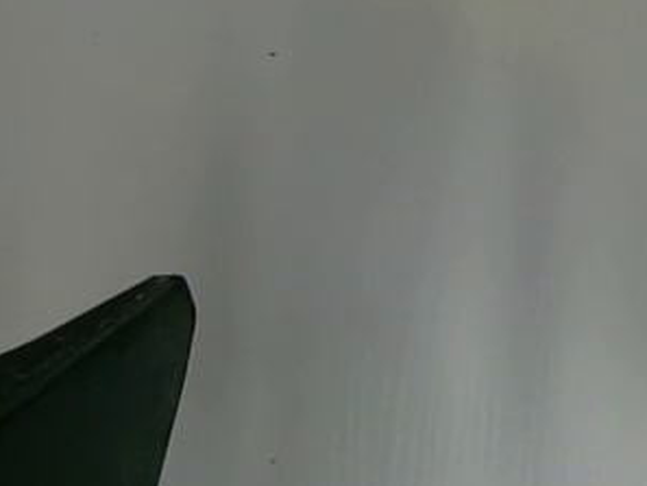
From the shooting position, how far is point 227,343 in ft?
1.232

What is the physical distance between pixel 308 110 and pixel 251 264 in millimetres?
74

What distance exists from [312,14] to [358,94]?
4.4 centimetres

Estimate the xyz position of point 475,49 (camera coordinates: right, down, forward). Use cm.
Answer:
(7.1, -9.0, 38.5)

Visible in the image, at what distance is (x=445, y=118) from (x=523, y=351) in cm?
11.0

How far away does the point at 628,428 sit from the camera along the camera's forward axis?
36.1 centimetres

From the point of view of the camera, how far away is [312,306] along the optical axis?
37.5cm

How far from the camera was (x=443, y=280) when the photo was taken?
14.69 inches

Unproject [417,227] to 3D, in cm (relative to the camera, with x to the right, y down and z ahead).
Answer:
(4.2, -0.7, 37.6)

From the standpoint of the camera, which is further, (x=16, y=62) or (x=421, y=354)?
(x=16, y=62)

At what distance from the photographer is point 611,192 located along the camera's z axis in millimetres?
373

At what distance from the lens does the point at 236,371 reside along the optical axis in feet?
1.226

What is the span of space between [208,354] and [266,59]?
13.3 centimetres

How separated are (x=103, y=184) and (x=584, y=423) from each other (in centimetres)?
23.5

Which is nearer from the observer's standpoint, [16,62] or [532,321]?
[532,321]

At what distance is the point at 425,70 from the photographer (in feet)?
1.264

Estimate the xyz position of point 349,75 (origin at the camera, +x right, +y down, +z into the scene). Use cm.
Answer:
(1.2, -7.7, 38.7)

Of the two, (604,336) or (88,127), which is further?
(88,127)

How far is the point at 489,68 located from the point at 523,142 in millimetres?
38

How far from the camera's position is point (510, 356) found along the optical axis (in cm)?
36.8

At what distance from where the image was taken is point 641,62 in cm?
38.0
